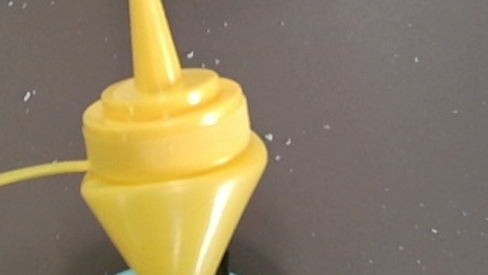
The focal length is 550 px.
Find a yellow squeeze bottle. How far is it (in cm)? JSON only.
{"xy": [178, 158], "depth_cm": 11.4}
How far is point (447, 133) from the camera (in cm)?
34.8
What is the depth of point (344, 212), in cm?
35.3
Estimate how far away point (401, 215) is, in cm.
34.9
